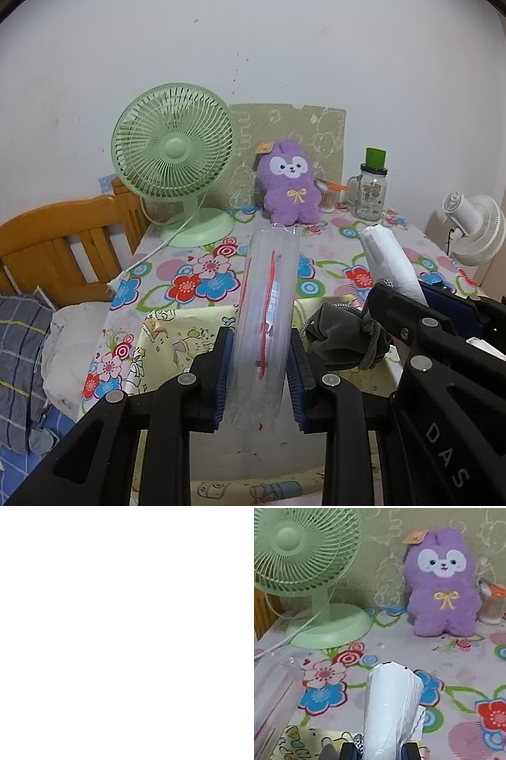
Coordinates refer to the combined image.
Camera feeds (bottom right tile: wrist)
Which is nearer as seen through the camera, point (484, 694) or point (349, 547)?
point (484, 694)

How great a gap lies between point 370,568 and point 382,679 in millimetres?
538

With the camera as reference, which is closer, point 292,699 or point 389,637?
point 292,699

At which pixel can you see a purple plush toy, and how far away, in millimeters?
(445, 591), 513 millimeters

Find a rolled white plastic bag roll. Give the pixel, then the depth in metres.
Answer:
(387, 728), 0.107 metres

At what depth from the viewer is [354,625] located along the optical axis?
54.8 cm

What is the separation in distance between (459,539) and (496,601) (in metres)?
0.144

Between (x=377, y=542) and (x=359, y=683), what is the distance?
327mm

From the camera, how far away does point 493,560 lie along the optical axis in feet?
1.958

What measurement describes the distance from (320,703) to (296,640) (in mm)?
184

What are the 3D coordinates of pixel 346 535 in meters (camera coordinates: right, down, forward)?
(-0.048, -0.146, 0.413)

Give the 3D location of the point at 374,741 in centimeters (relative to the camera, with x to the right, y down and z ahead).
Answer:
(-0.2, 4.0, 10.4)

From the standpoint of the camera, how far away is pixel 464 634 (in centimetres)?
52.8

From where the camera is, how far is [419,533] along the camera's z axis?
1.847 feet

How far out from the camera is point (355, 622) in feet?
1.839

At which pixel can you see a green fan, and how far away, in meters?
(295,543), 0.390 meters

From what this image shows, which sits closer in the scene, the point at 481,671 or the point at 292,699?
the point at 292,699

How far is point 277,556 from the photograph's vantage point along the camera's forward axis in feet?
1.305

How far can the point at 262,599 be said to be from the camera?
25.18 inches

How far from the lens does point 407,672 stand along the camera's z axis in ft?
0.419
